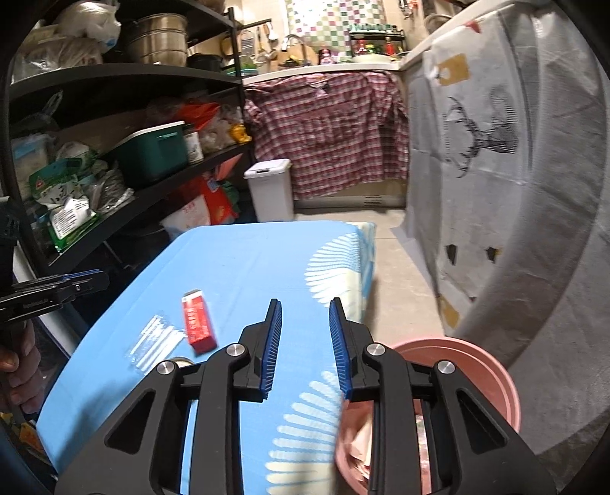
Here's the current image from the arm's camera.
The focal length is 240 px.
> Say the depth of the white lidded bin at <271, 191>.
The depth is 1.077 metres.
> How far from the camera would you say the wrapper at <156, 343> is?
Depth: 0.283 metres.
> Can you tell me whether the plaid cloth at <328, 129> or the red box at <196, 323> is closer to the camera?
The red box is closer to the camera.
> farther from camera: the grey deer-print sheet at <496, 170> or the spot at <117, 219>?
The spot at <117, 219>, it's more distant.
